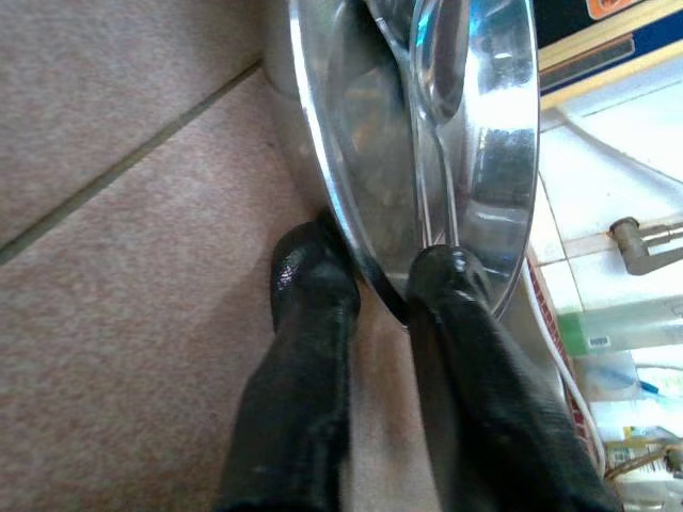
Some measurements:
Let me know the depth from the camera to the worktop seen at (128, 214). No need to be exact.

7 cm

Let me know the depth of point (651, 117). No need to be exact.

43 cm

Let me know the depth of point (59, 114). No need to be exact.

7 cm

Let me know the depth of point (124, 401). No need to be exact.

7 cm

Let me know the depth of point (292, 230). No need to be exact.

10 cm

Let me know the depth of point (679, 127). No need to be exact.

43 cm

